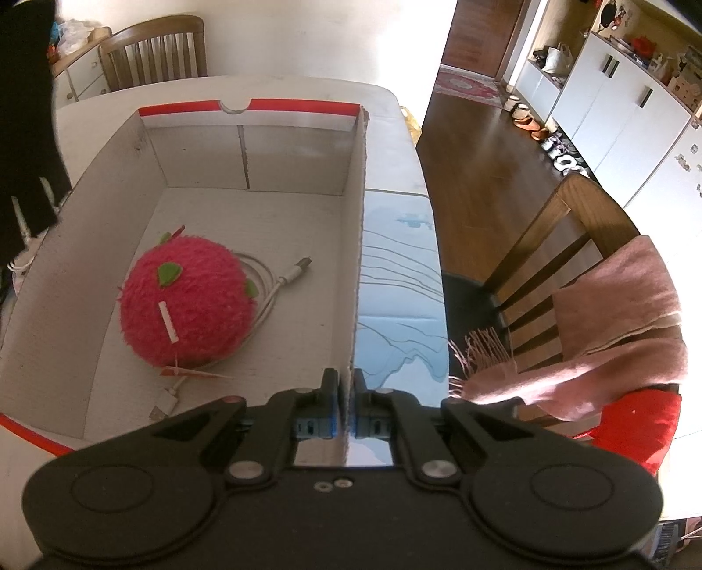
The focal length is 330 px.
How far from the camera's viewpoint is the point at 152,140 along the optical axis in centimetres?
23.9

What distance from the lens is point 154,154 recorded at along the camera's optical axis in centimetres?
25.1

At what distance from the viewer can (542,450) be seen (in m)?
0.062

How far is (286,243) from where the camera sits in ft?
0.938

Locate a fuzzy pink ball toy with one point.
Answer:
(187,302)

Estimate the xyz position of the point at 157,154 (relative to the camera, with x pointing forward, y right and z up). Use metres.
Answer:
(0.252, -0.203, 0.157)

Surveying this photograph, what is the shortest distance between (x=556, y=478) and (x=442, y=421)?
0.041 metres

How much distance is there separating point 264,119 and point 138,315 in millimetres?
192

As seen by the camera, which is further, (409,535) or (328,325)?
(328,325)

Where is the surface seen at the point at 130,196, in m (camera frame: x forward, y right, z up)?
(0.232, -0.212, 0.106)

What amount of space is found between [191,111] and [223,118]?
0.033 metres

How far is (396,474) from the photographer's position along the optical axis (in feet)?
0.200

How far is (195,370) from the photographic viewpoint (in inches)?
8.47

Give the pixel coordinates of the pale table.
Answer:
[391, 144]

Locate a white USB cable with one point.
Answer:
[281, 280]

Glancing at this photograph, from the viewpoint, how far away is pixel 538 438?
2.67 inches

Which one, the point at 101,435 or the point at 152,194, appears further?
the point at 152,194

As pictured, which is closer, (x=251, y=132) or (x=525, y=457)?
(x=525, y=457)

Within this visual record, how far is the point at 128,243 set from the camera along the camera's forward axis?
0.239m
